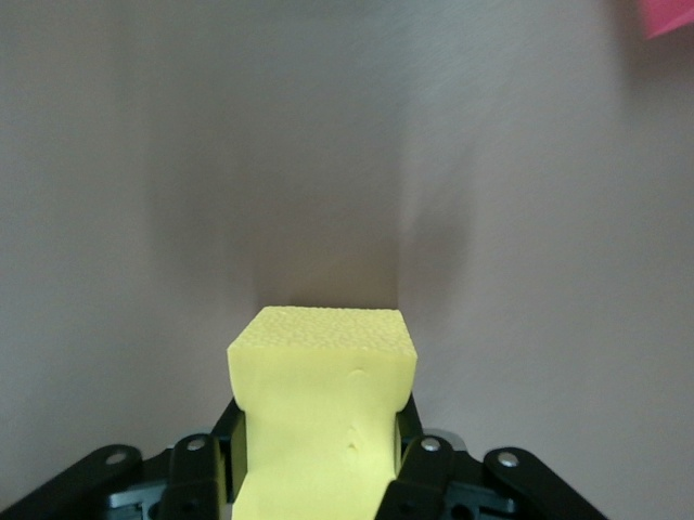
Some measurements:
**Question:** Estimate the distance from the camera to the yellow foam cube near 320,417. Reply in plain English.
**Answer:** The estimated depth of the yellow foam cube near 320,417 from the camera is 5.2 inches.

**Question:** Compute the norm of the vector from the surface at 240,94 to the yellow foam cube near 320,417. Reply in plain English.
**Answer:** The direct distance between the surface at 240,94 and the yellow foam cube near 320,417 works out to 5.6 inches.

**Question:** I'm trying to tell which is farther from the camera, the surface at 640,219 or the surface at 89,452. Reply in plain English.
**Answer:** Comparing how far the surface at 640,219 and the surface at 89,452 are from the camera, the farther is the surface at 89,452.

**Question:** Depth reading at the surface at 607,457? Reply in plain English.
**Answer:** The estimated depth of the surface at 607,457 from the camera is 7.7 inches.

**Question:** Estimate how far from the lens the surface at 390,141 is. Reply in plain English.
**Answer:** In this image, the depth of the surface at 390,141 is roughly 7.3 inches.

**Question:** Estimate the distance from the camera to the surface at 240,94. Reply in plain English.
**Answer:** Seen from the camera, the surface at 240,94 lies at a depth of 7.4 inches.

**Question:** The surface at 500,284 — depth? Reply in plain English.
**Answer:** The distance from the camera to the surface at 500,284 comes out to 7.5 inches.

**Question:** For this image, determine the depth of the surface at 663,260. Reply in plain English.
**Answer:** Measured from the camera, the surface at 663,260 is 7.2 inches away.

